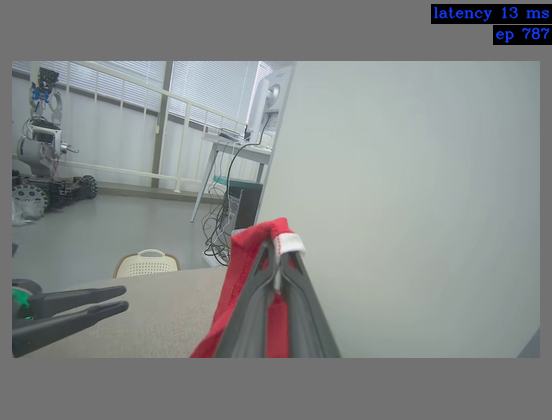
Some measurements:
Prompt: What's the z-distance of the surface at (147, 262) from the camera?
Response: 100.4 centimeters

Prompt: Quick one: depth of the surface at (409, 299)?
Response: 53.3 centimeters

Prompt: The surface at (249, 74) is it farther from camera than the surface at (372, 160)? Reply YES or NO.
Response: YES

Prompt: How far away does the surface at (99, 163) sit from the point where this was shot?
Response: 192.6 centimeters

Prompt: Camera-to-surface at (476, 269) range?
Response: 44.0 centimeters

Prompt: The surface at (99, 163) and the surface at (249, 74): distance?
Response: 184.1 centimeters

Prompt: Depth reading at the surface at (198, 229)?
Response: 180.1 centimeters

